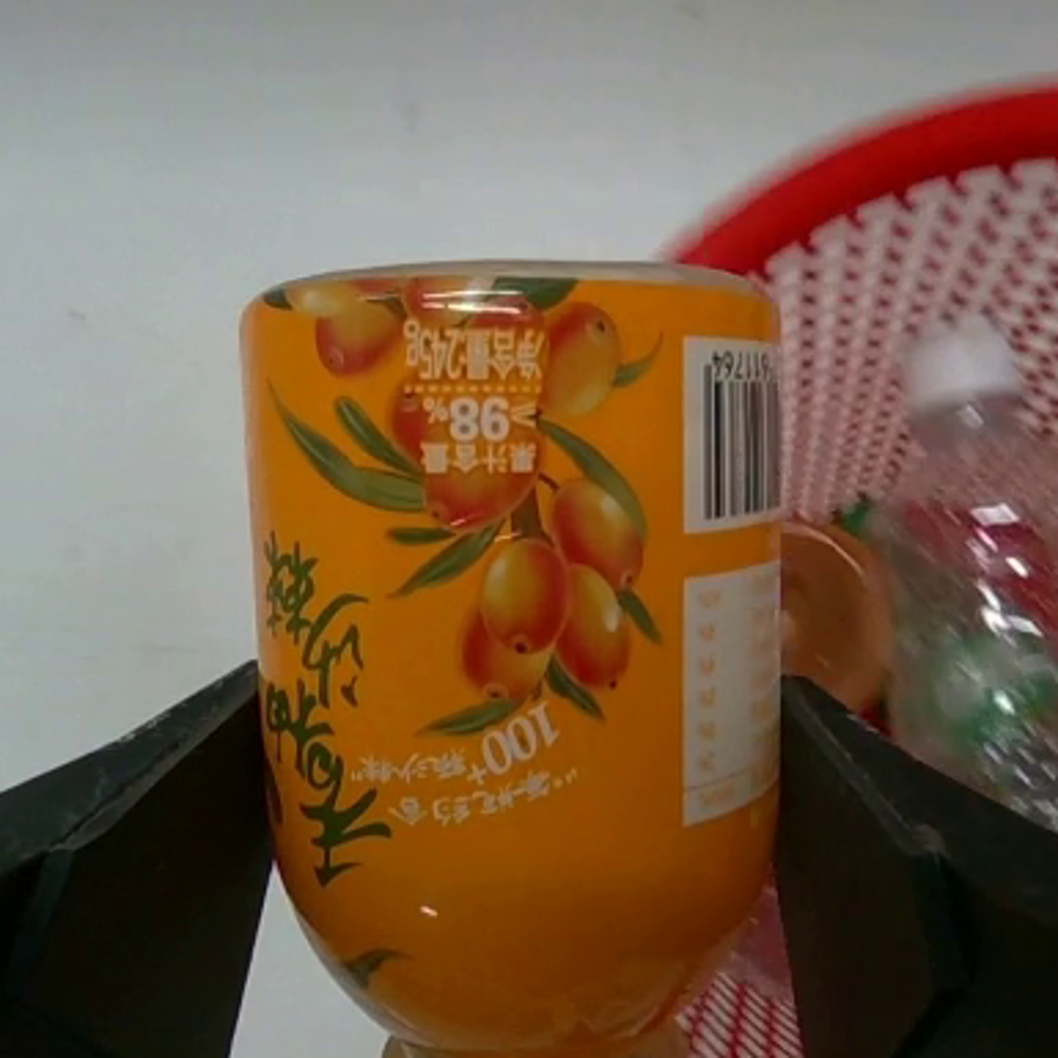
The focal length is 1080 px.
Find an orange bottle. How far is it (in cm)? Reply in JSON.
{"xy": [512, 463], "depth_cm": 10.4}
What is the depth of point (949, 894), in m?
0.079
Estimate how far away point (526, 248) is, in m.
0.461
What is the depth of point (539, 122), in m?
0.471
